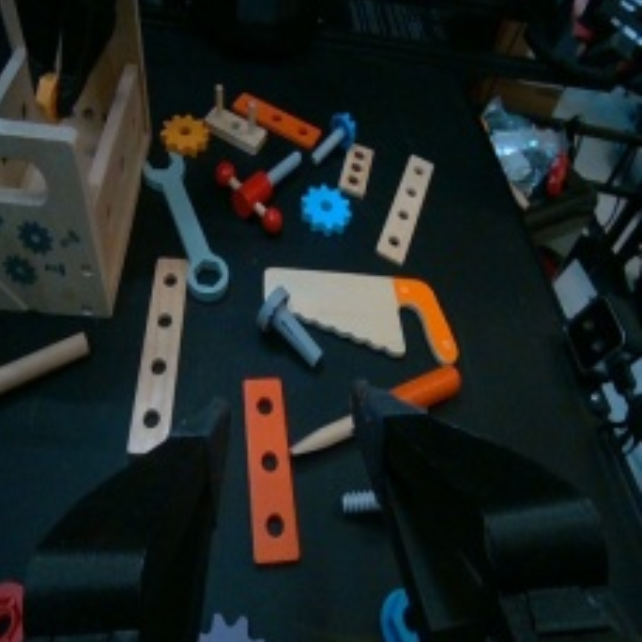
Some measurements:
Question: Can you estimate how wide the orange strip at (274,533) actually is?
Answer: 2.8 centimeters

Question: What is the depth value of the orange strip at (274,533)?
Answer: 30.2 centimeters

